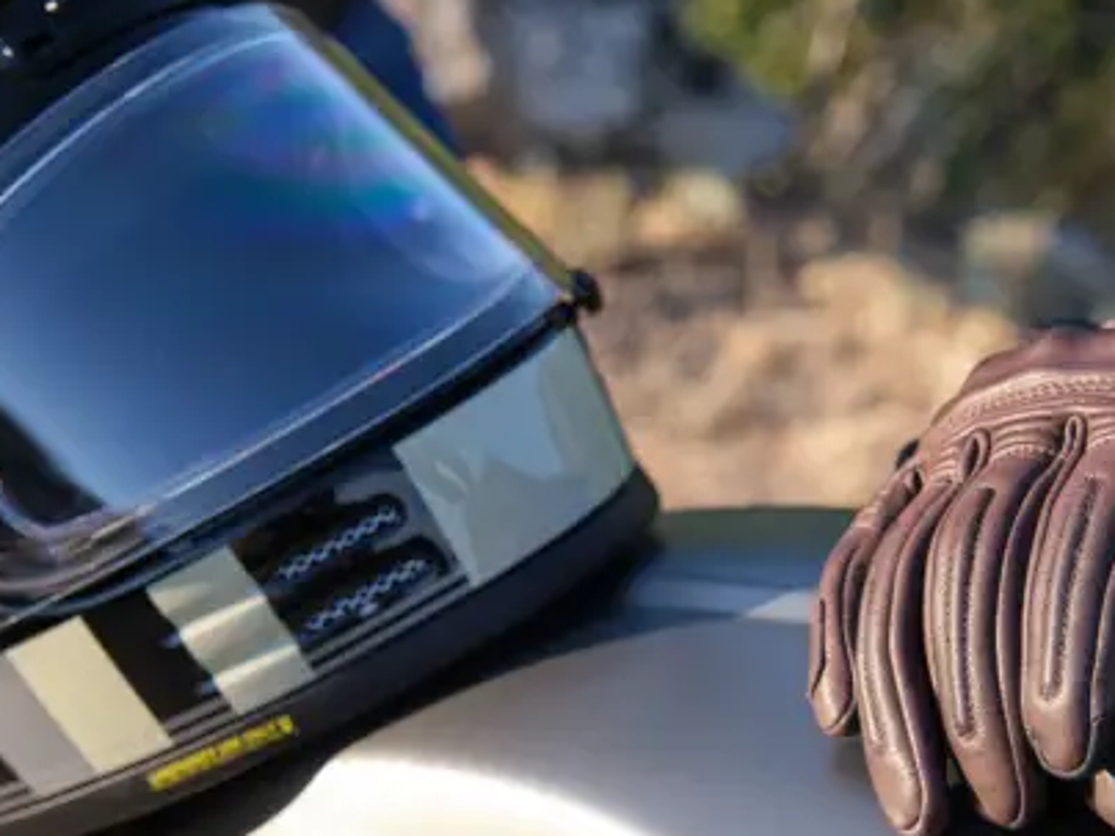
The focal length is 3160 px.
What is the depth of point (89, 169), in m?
1.018
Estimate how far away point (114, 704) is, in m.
1.005
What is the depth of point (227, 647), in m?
1.002
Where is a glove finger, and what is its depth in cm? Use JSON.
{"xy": [1110, 555], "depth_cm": 85.0}
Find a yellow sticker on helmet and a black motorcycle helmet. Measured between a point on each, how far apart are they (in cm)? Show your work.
Yellow sticker on helmet: pixel (222, 754), depth: about 101.0 cm
Black motorcycle helmet: pixel (92, 398), depth: about 99.9 cm
Difference in the image plane: about 12.0 cm
Depth difference = 101.0 - 99.9 = 1.1 cm
Total distance = sqrt(difference in the image plane^2 + depth difference^2) = sqrt(12.0^2 + 1.1^2) = 12.1 cm
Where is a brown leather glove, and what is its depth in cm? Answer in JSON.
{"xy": [1094, 514], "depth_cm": 85.8}
